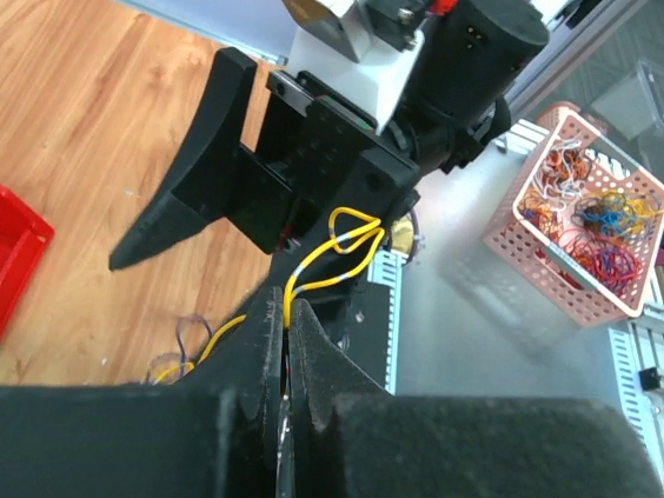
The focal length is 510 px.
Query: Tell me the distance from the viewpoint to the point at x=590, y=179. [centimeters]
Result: 84.6 cm
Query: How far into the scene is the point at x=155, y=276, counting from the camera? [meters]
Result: 0.523 m
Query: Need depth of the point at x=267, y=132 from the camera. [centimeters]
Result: 26.6 cm
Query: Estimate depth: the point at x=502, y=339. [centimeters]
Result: 67.5 cm
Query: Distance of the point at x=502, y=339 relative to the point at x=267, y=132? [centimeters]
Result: 51.2 cm
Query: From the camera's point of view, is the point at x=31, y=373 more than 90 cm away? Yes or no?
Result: no
